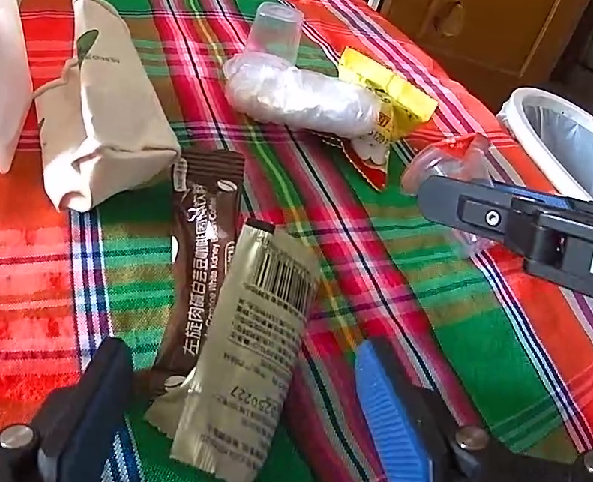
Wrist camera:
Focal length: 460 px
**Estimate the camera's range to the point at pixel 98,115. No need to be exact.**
13 cm

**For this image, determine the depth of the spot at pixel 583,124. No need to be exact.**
43 cm

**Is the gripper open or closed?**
It is open.

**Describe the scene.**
A table covered with a colourful plaid cloth holds assorted packets and wrappers, a crumpled clear plastic bundle and a clear plastic cup. Dark gripper parts reach in from the edges of the view. A lined bin stands beside the table.

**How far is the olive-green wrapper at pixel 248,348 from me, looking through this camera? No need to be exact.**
12 cm

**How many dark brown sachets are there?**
There is one dark brown sachet.

